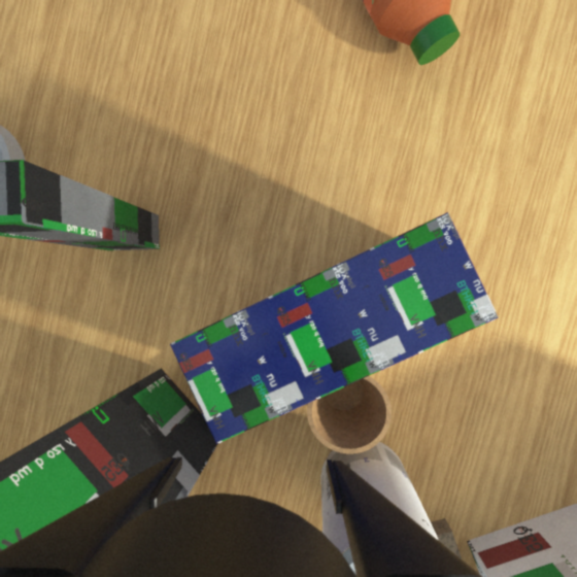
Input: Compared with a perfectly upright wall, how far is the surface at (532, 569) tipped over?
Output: 0°.
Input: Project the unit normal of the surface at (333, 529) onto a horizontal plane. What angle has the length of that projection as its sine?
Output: 90°.
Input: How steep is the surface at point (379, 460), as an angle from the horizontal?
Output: 90°.
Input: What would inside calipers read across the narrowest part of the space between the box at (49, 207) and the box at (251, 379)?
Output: 8 centimetres.
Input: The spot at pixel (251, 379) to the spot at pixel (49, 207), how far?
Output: 13 centimetres.
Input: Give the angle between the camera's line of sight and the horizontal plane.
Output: 86°.
